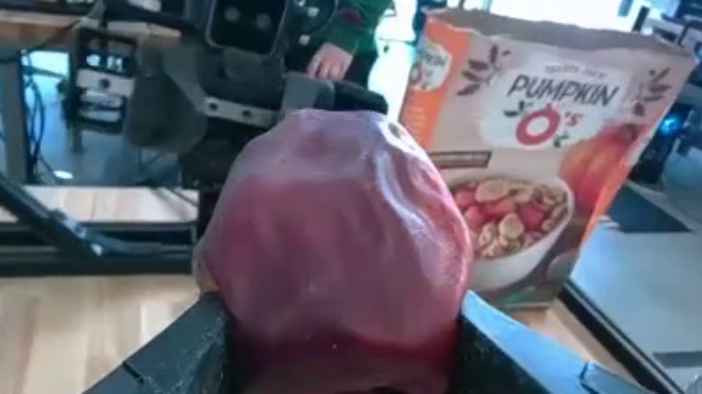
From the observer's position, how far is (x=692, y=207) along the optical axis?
3388 millimetres

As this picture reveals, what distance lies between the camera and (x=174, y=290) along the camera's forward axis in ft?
1.830

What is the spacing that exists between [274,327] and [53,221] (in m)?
0.504

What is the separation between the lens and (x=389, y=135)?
10.6 cm

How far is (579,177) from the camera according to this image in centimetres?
55.2

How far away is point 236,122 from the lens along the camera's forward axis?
0.331 metres

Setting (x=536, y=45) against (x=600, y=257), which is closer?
(x=536, y=45)

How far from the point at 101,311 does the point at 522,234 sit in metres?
0.407

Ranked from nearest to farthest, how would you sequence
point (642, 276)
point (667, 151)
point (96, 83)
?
point (96, 83) → point (642, 276) → point (667, 151)

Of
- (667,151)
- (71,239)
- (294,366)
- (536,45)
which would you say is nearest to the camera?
(294,366)

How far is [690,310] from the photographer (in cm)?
245.8

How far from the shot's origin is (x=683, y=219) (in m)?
3.288

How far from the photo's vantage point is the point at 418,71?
0.455m

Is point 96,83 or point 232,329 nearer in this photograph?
point 232,329

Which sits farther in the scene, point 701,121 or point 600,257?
point 701,121

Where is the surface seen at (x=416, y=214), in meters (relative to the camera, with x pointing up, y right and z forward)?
(-0.003, 0.011, 0.097)

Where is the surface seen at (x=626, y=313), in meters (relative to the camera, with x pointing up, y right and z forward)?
(-0.464, 1.082, 2.345)

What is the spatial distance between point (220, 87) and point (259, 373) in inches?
9.98

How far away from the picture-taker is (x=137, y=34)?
0.975 ft

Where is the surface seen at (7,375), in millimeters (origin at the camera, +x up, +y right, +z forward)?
(-141, -271, 423)

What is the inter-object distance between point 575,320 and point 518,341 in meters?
0.595

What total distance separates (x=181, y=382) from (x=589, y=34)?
0.467 m

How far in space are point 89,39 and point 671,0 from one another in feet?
15.108
